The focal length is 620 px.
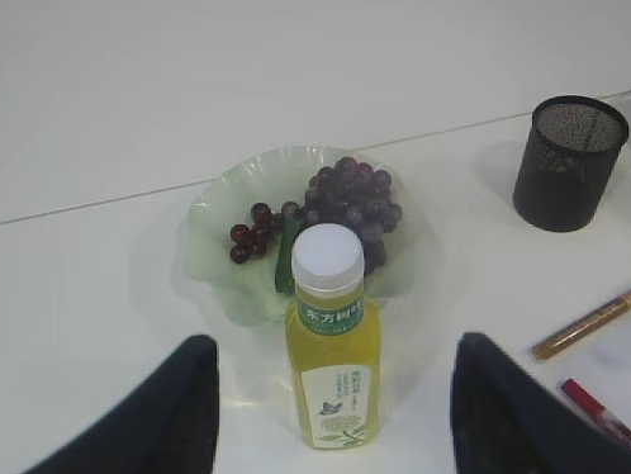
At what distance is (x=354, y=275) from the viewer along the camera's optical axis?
344 millimetres

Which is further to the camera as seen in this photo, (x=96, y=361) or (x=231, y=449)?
(x=96, y=361)

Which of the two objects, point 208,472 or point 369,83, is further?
point 369,83

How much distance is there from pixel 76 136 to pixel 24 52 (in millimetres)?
212

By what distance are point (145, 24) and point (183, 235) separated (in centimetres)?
41.2

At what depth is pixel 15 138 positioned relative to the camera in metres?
0.734

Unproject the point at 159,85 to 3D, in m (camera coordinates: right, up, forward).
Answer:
(-0.199, 0.193, 0.790)

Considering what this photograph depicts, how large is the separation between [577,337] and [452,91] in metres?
0.351

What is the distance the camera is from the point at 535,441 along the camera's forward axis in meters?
0.082

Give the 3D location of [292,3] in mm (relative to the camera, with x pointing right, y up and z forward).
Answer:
(-34, 343, 905)

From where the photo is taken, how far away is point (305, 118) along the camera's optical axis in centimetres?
73.5

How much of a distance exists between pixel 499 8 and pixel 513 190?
36.7 centimetres

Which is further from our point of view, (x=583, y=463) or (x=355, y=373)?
(x=355, y=373)

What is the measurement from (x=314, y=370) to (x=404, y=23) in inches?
24.30

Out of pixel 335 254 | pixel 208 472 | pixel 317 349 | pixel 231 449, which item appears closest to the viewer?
pixel 208 472

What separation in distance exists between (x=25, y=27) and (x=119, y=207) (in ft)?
1.353

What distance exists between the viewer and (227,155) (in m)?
0.699

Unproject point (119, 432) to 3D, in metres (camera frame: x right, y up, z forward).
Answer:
(-0.026, -0.026, 0.085)

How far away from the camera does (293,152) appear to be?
2.029ft

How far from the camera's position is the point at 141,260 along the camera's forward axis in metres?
0.608

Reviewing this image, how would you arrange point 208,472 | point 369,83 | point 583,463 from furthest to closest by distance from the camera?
point 369,83 → point 208,472 → point 583,463

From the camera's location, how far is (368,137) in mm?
708

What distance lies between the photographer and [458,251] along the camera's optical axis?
1.953ft
